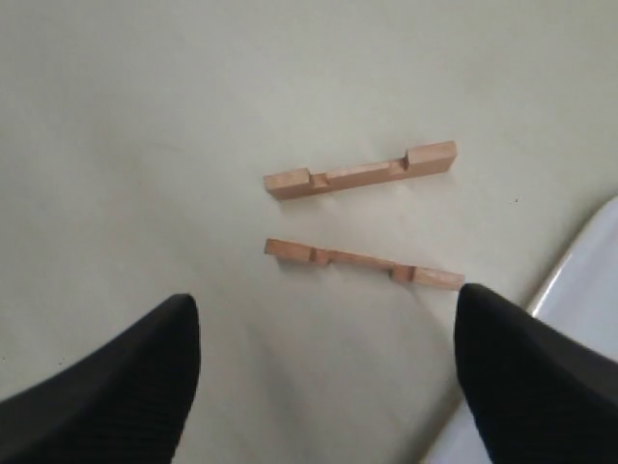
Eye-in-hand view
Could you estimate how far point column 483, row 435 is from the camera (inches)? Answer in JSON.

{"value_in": 4.2}

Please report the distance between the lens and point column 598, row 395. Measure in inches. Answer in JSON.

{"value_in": 2.6}

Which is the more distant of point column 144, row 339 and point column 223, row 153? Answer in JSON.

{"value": "point column 223, row 153"}

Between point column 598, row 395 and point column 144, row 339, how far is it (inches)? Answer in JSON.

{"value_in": 3.0}

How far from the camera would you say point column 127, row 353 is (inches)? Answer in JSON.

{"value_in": 3.4}

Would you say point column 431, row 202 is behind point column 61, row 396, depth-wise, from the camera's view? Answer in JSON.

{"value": true}

